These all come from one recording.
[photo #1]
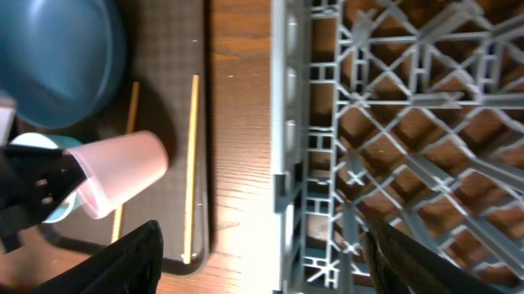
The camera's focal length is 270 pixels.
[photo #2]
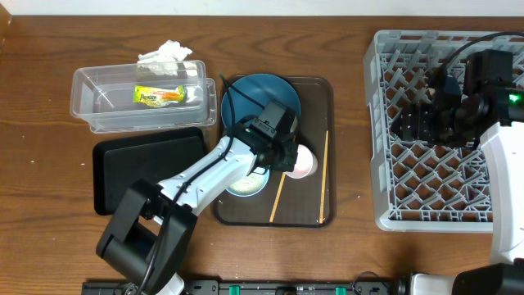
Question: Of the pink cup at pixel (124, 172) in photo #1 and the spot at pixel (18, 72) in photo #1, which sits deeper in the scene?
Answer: spot at pixel (18, 72) in photo #1

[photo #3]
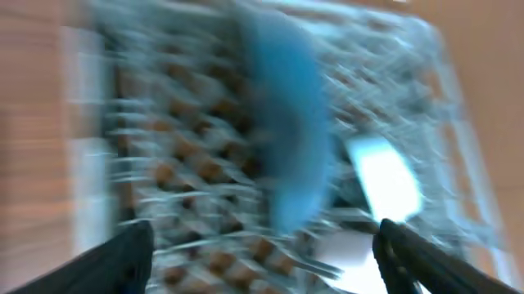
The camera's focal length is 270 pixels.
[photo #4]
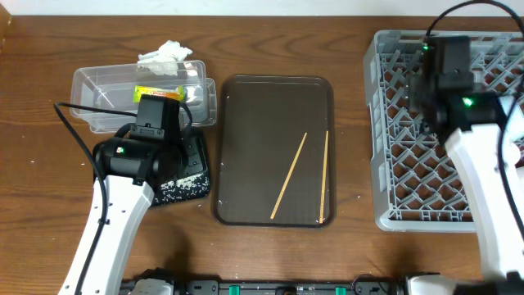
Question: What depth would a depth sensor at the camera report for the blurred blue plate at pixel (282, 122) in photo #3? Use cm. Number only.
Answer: 27.1

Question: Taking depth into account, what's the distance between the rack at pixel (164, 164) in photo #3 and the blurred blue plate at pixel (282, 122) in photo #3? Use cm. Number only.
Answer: 14.6

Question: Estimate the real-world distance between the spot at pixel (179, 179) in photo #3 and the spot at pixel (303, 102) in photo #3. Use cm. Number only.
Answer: 16.7

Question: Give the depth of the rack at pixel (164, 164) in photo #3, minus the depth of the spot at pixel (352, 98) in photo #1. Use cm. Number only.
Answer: 6.1

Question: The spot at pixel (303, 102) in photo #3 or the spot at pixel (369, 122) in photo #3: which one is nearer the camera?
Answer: spot at pixel (303, 102) in photo #3

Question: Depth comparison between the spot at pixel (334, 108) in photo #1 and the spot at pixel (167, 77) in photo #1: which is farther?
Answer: spot at pixel (167, 77) in photo #1

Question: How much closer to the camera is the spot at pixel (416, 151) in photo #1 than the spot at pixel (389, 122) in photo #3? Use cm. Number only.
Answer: 19.5

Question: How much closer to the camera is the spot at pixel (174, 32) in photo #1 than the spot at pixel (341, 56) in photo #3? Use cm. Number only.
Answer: 12.6

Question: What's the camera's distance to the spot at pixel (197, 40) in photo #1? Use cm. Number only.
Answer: 29.6

